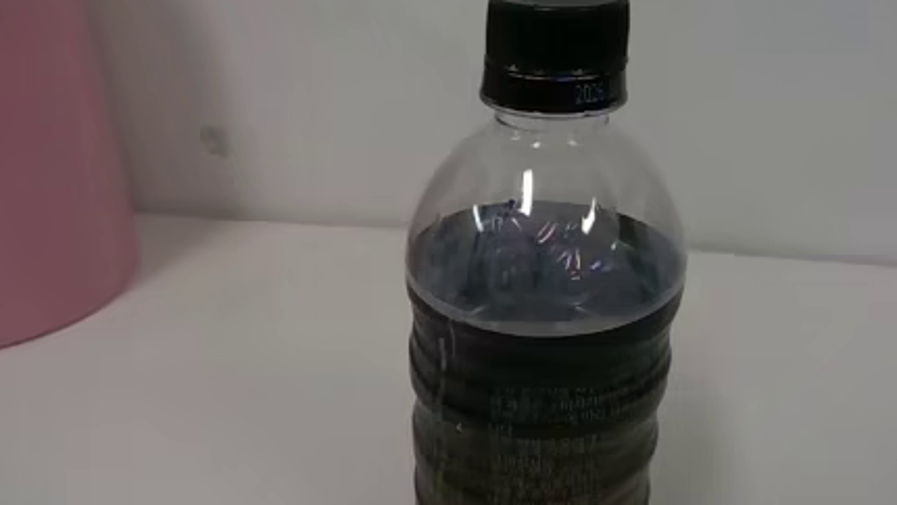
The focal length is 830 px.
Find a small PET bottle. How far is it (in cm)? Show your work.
Location: (541, 343)
Edges: (411, 320), (672, 320)
Apparent size = 672 - 411 = 261 px
True size: about 6.3 cm
Depth = focal length * true size / apparent size = 830 * 6.3 / 261 = 20.0 cm
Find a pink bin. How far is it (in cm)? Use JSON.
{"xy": [9, 71], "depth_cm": 35.2}
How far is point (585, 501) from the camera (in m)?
0.211
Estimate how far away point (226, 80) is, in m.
0.466
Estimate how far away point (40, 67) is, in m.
0.365
